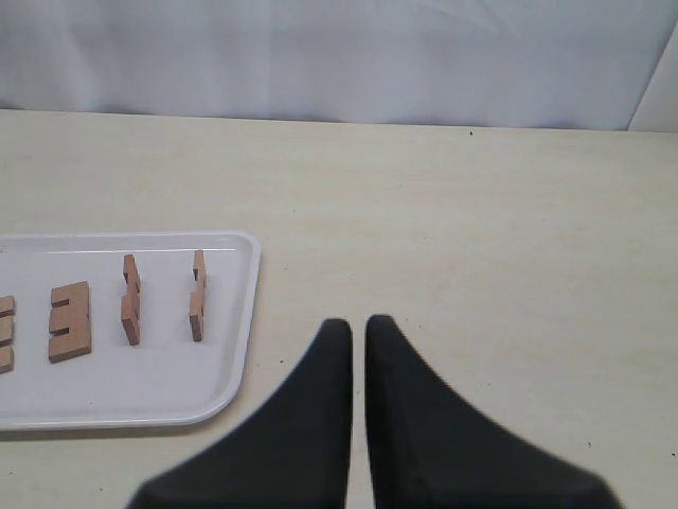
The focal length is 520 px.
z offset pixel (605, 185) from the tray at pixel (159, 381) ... 24 centimetres
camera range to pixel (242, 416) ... 33 centimetres
